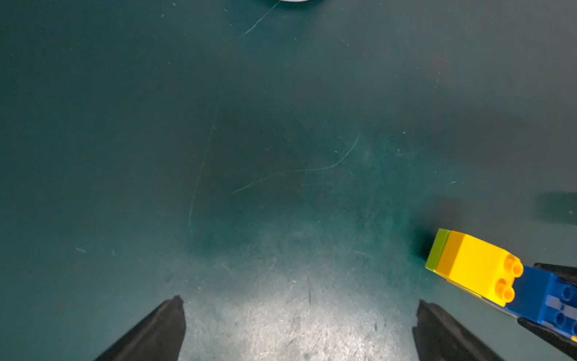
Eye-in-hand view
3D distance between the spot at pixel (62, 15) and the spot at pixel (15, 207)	113 millimetres
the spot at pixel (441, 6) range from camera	210 millimetres
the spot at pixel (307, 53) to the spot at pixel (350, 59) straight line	36 millimetres
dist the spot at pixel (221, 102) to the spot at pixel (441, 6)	208 millimetres
